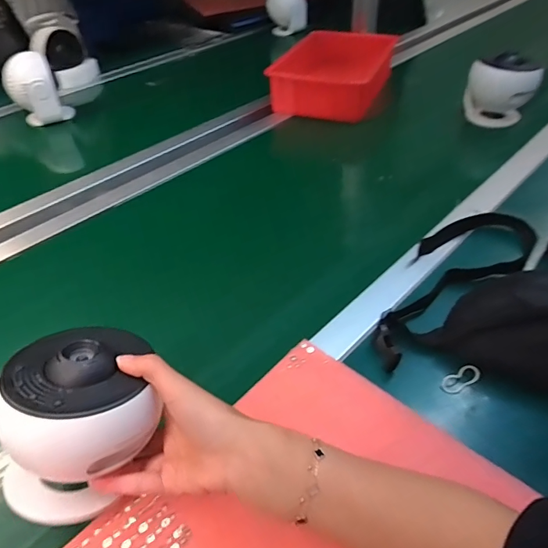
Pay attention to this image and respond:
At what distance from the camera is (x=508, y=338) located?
15.66 inches

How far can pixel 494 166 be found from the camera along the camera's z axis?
2.750 ft

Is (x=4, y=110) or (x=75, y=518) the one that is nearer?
(x=75, y=518)

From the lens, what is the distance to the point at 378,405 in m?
0.392

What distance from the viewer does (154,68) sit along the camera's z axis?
1236mm

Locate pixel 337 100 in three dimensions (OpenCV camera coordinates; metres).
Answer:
(0.125, -0.339, 0.839)

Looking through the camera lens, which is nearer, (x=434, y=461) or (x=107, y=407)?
(x=107, y=407)

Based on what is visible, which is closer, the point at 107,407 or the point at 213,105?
the point at 107,407

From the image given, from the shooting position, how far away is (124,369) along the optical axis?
1.042 ft

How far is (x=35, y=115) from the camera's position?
912 millimetres

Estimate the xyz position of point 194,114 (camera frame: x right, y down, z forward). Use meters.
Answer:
(-0.249, -0.504, 1.352)

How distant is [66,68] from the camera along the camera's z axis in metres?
1.109

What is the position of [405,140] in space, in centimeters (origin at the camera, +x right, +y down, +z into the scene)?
(42.0, -42.6, 136.7)

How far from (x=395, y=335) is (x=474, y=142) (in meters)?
0.727

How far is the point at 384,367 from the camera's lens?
44.3cm

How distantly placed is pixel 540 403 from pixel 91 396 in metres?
0.380

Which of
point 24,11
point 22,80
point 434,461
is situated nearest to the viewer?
point 434,461

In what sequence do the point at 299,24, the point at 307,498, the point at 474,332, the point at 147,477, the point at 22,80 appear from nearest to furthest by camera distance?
the point at 307,498
the point at 147,477
the point at 474,332
the point at 22,80
the point at 299,24

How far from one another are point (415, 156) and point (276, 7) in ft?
2.102

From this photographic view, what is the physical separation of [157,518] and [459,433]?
0.905ft

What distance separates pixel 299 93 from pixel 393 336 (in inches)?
23.00

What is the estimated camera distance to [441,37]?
1.348m

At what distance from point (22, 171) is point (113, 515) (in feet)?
4.321
